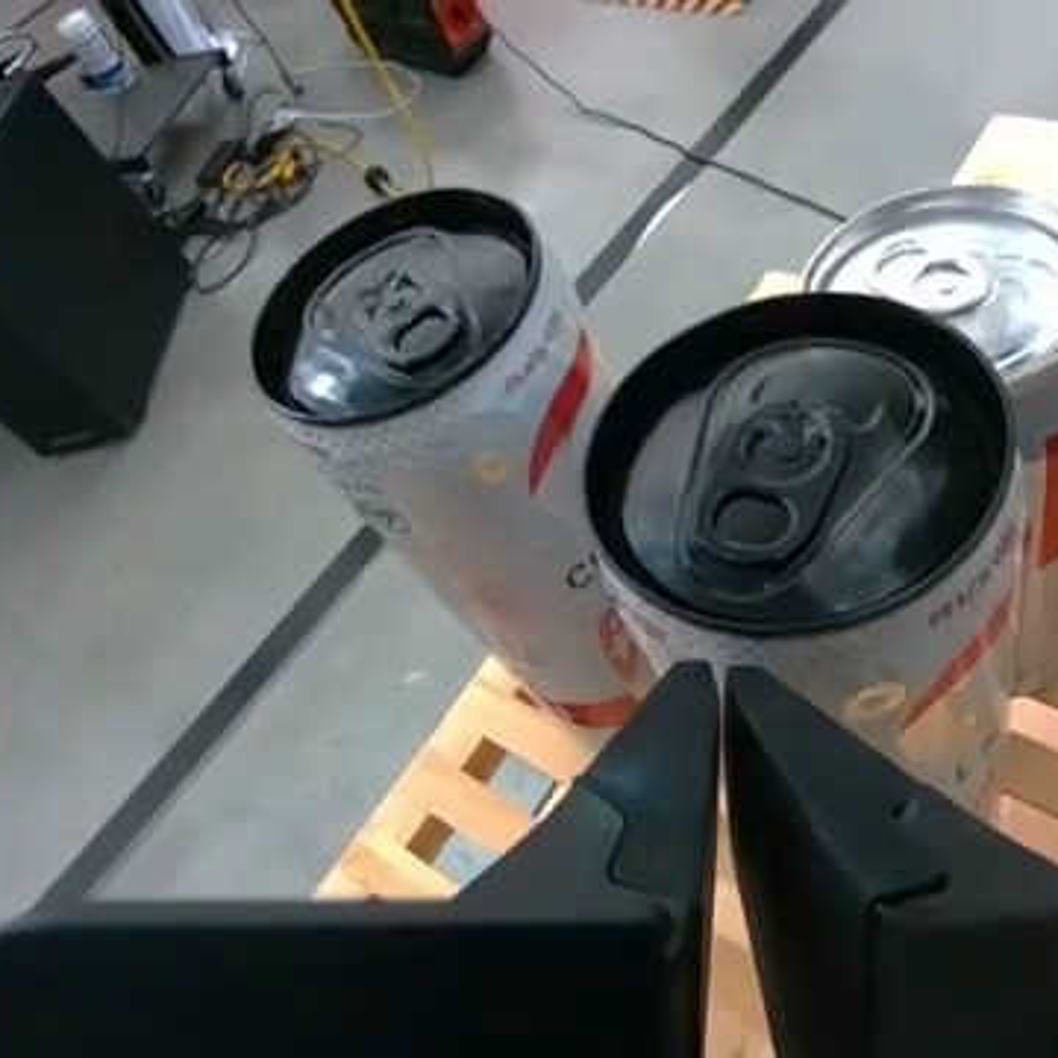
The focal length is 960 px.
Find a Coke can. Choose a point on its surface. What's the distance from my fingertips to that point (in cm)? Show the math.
Where the fingertips would meet: at (719, 704), depth ≈ 11.0 cm
Coke can: at (424, 354), depth ≈ 15.2 cm
Ahead = object depth - fingertip depth = 15.2 - 11.0 = 4.2 cm
Right of the fingertips ≈ -4.3 cm
Down from the fingertips ≈ -4.8 cm
Straight-line distance = √(ahead² + right² + down²) = √(4.2² + (-4.3)² + (-4.8)²) = 7.7 cm
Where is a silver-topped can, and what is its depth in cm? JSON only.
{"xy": [980, 254], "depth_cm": 17.2}
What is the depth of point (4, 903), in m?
1.53
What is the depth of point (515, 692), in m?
0.29
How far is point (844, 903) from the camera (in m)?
0.06
